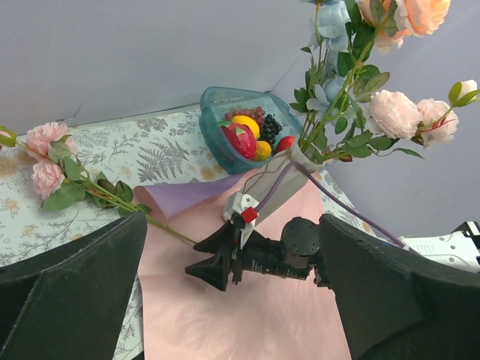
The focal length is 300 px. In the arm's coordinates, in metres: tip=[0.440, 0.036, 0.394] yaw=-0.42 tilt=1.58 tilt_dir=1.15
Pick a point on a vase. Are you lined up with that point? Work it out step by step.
Vase: pixel (257, 185)
Going straight down, the gripper lands at: (81, 346)
Offset right in the picture ≈ 0.195 m
Offset up in the picture ≈ 0.262 m
Picture right, in the arm's axes = (cos(yaw), sin(yaw)) = (cos(-0.42), sin(-0.42)) = (0.913, -0.408)
Picture up, in the arm's axes = (-sin(yaw), cos(yaw)) = (0.408, 0.913)
Move = offset right · picture right + offset up · picture up = 0.195 · (0.913, -0.408) + 0.262 · (0.408, 0.913) = (0.285, 0.160) m
Goal = tip + move = (0.440, 0.036) + (0.285, 0.160) = (0.725, 0.196) m
Distance to move = √(0.285² + 0.160²) = 0.327 m
Lined up (within 0.02 m)? 0.327 ≥ 0.02, so no
